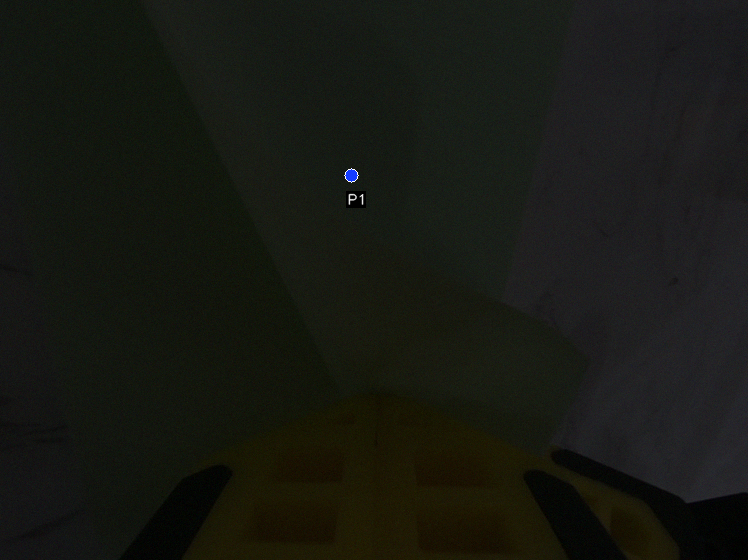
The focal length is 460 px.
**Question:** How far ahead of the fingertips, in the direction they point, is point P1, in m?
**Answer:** 0.010

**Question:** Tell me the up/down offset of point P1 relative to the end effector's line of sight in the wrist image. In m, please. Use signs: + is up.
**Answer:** 0.049

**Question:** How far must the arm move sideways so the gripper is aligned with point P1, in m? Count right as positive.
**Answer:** -0.005

